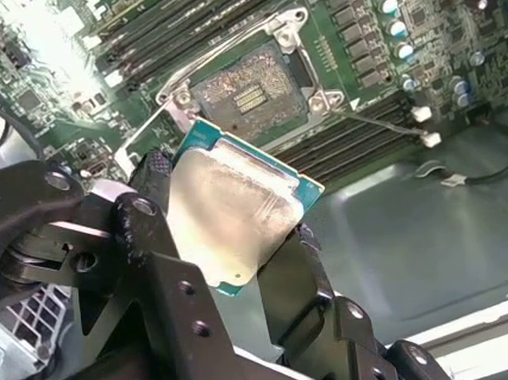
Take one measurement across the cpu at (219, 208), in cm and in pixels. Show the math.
Physical size ≈ 4.0 cm
Edge pixels: (170, 181), (280, 243)
Apparent size = √((280 - 170)² + (243 - 181)²) = 126 px
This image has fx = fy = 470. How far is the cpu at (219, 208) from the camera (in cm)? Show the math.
Distance = focal length × physical size / apparent size = 470 × 4.0 / 126 = 14.9 cm
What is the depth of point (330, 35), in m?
0.274
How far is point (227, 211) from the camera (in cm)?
14.2
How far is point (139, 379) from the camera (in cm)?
7.2
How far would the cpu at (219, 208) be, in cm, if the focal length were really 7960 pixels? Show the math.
Distance = focal length × physical size / apparent size = 7960 × 4.0 / 126 = 252.7 cm
